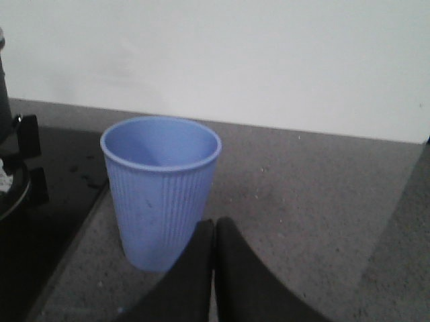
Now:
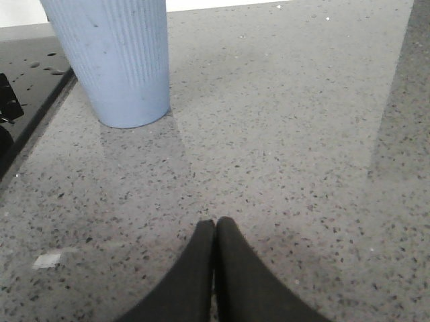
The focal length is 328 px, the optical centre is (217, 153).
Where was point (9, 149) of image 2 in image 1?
[39, 281]
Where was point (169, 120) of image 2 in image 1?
hidden
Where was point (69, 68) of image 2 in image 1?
[105, 179]
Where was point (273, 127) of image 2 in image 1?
hidden
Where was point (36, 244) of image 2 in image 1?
out of view
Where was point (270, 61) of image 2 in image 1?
[286, 209]
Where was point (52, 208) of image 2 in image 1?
out of view
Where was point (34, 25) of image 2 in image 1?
[76, 106]
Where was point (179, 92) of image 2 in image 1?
hidden
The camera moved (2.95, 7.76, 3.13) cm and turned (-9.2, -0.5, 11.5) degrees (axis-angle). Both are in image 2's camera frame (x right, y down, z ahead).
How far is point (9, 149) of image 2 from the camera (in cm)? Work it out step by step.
Same point in image 1: (39, 281)
Lens distortion: small
With the camera's turn undone = (39, 281) rotated by (9.2, 0.5, -11.5) degrees = (75, 253)
Parallax in y = 253 - 149 = 104 px
Pixels from centre = 253 - 153 = 100 px
Depth = (focal length · move down - pixels from centre · move ahead) / parallax = (328 · 7.76 - 100 · 3.13) / 104 = (2545.28 - 313) / 104 = 2232.28 / 104 = 21.5 cm
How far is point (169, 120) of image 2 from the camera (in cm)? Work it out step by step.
Same point in image 1: hidden, so can't triangulate
Depth ≈ 24.3 cm
